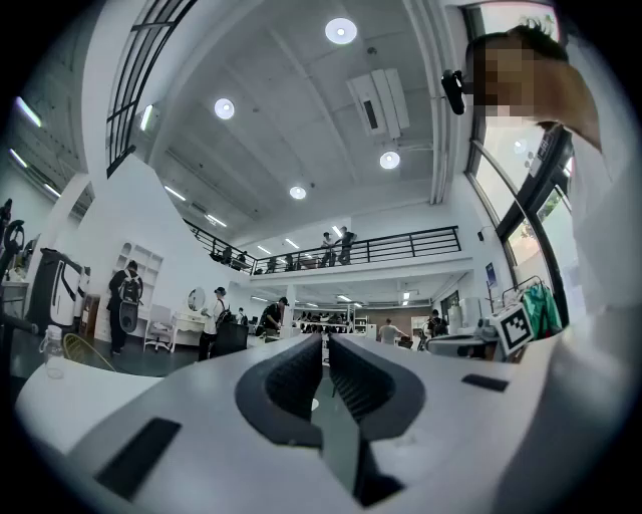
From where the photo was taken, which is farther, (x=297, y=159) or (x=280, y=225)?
(x=280, y=225)

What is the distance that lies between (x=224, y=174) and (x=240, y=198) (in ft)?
4.553

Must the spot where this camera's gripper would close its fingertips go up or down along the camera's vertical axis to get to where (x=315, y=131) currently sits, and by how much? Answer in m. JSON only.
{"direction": "up", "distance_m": 3.895}

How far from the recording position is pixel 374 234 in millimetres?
4861

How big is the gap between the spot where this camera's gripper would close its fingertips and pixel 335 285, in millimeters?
4954

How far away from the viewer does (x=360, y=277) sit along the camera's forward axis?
4.223 m

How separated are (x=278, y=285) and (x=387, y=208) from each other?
4881mm

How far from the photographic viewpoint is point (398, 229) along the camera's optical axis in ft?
14.910

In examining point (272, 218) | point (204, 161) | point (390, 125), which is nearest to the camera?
point (390, 125)

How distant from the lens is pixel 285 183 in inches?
222.40

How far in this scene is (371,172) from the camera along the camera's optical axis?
4880mm

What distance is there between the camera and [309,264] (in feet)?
17.943

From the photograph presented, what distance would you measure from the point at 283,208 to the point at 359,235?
13.344 ft

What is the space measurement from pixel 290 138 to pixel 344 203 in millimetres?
3020

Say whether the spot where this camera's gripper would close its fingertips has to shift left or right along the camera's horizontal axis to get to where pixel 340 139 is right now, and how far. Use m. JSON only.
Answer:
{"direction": "right", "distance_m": 0.490}

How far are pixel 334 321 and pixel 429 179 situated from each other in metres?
5.965

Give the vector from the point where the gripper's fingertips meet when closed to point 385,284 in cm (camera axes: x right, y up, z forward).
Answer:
(193.7, -81.8, 438.1)

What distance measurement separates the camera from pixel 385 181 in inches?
201.40

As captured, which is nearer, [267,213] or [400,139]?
[400,139]

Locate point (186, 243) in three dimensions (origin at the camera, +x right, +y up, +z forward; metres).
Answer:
(-3.416, 0.334, 2.976)

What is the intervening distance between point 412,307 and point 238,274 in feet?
29.721

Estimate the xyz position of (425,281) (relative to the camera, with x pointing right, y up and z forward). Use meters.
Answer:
(3.369, -0.817, 4.393)

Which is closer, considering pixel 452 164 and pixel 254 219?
pixel 452 164

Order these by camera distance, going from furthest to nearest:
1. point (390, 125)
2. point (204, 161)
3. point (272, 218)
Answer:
1. point (272, 218)
2. point (204, 161)
3. point (390, 125)

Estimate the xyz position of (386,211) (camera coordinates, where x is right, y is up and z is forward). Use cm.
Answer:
(221.4, 160.2, 495.4)

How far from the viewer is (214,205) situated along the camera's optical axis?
654.2 cm

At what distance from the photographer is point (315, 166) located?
4.940 metres
